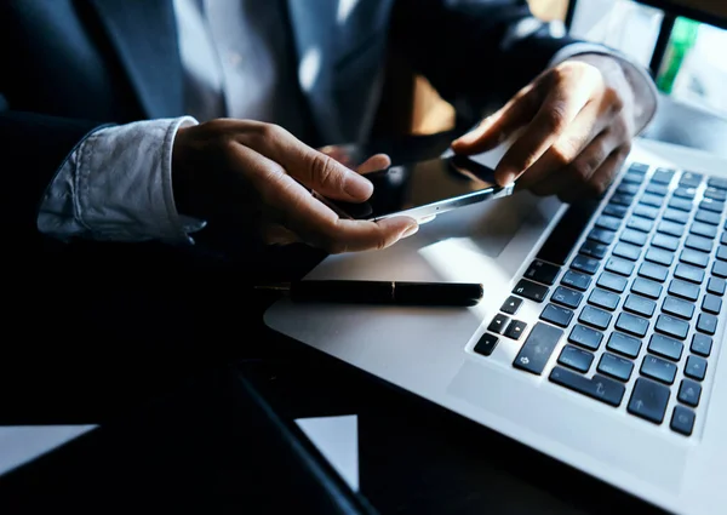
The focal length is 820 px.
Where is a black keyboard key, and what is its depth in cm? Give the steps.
Position in the image: (590, 385)
Edge pixels: (550, 373), (623, 396)
Span in pixels = sqrt((623 - 550)^2 + (396 - 373)^2) = 77 px
Physical span: about 3.6 cm
Distance from the camera = focal length * physical span / span in pixels = 820 * 3.6 / 77 = 38.3 cm
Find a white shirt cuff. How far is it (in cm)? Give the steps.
Position in the image: (119, 188)
Edge pixels: (38, 224), (196, 122)
Span in pixels = sqrt((196 - 38)^2 + (224 - 122)^2) = 188 px
Physical span: about 11.1 cm
Distance from the camera = focal length * physical span / span in pixels = 820 * 11.1 / 188 = 48.4 cm
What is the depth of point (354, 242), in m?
0.427
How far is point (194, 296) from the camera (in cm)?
50.0
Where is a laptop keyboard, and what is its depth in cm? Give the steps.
Position in the image: (629, 296)
Edge pixels: (580, 393), (692, 172)
Span in pixels = sqrt((692 - 580)^2 + (393 - 172)^2) = 248 px
Physical span: about 13.2 cm
Distance from the camera = focal length * physical span / span in pixels = 820 * 13.2 / 248 = 43.6 cm
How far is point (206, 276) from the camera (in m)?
0.522
